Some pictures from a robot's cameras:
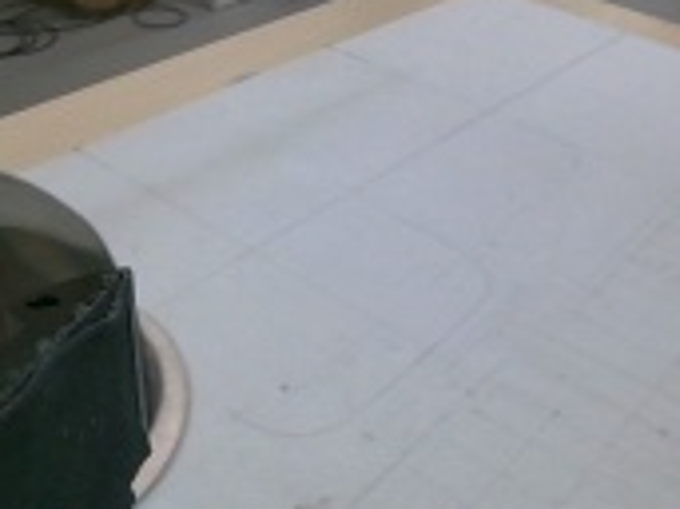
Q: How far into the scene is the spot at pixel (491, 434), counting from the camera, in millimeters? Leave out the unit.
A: 313
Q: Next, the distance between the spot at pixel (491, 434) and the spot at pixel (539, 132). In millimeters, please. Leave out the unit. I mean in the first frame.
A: 250
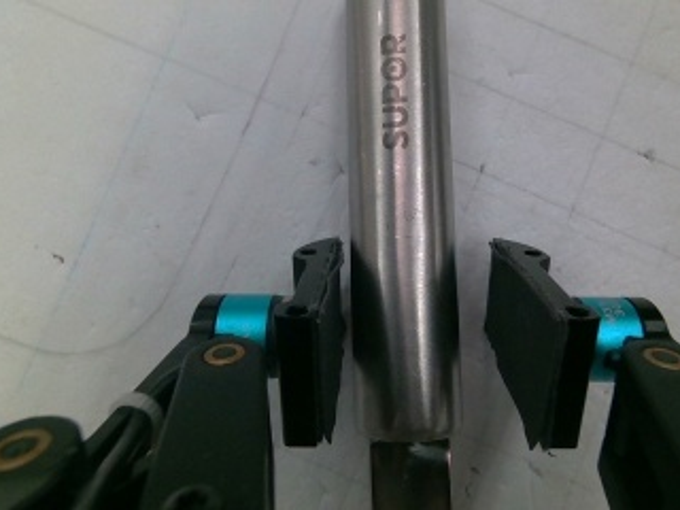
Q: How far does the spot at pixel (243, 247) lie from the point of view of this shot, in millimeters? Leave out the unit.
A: 111
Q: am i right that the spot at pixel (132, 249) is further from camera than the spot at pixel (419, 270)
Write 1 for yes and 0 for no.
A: 1
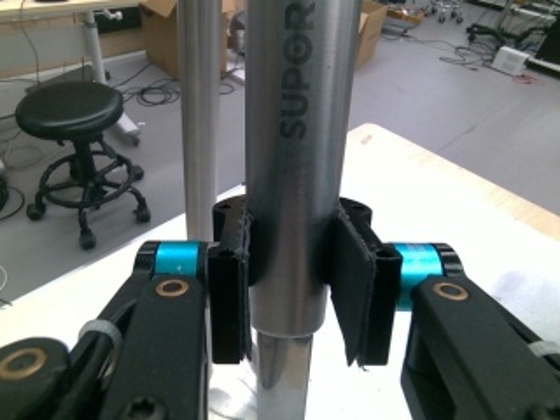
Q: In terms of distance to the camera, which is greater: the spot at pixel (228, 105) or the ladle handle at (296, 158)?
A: spot at pixel (228, 105)
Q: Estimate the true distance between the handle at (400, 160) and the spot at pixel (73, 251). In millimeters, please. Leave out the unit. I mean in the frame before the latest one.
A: 81
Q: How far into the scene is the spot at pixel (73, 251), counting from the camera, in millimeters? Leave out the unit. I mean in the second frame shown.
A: 114
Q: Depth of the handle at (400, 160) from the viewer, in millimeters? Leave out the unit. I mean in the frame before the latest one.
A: 94
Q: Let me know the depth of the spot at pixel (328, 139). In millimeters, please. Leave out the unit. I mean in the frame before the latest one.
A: 111
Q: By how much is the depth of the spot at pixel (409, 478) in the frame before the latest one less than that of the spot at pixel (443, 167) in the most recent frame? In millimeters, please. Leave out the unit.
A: 663
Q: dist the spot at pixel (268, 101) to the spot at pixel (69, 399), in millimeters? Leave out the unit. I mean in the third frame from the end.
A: 452
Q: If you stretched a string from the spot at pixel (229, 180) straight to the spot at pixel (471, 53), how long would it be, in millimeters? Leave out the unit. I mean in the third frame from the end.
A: 238
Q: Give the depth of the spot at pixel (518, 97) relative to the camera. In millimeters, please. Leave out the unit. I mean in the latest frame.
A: 2945
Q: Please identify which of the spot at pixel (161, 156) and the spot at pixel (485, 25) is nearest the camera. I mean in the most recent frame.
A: spot at pixel (161, 156)
